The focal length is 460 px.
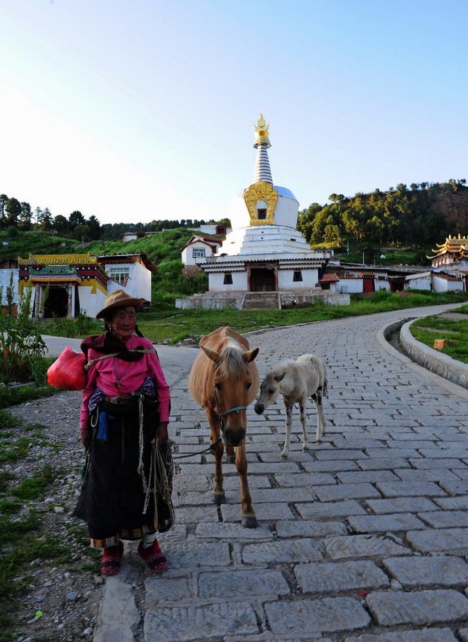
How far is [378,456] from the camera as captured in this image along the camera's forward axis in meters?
5.29

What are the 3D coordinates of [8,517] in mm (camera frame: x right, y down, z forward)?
(-1890, 1650, 3871)

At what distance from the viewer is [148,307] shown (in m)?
33.7

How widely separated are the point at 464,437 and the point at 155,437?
175 inches

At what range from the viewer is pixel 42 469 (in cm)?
491

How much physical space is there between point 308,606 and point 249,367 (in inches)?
80.8

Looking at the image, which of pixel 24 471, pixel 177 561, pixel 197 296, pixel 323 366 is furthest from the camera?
pixel 197 296

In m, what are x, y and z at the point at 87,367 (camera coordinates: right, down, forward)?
(-1.08, 0.34, 3.39)

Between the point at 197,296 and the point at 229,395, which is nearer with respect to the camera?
the point at 229,395

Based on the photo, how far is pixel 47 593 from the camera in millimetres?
2963

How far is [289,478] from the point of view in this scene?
4.69 m

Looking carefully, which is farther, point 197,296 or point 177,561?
point 197,296

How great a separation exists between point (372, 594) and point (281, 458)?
8.14 feet

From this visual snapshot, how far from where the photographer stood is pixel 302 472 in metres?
4.88

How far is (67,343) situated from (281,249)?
2833cm

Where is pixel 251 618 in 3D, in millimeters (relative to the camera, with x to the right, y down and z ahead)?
(101, 1692, 2627)

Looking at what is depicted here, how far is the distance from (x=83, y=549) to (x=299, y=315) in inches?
946

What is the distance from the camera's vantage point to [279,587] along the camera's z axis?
2.90 metres

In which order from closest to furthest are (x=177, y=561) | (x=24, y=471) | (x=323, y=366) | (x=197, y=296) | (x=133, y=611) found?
(x=133, y=611) → (x=177, y=561) → (x=24, y=471) → (x=323, y=366) → (x=197, y=296)

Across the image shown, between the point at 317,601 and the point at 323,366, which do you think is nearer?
the point at 317,601

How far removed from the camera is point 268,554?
10.8 feet

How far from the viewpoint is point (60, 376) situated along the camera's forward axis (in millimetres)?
3359

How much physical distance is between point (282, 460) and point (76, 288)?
2739cm
